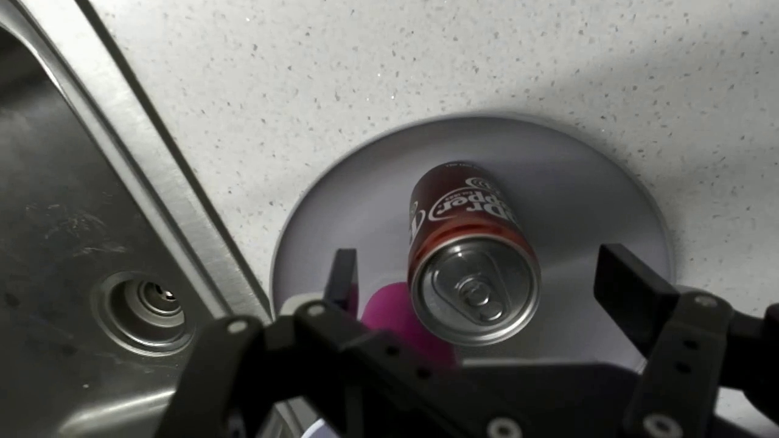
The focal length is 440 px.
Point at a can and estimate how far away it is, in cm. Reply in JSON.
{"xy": [466, 212], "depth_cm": 19.3}
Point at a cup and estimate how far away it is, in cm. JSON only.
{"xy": [389, 311], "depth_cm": 27.7}
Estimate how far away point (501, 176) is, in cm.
27.1
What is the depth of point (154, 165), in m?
0.28
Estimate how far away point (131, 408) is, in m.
0.54
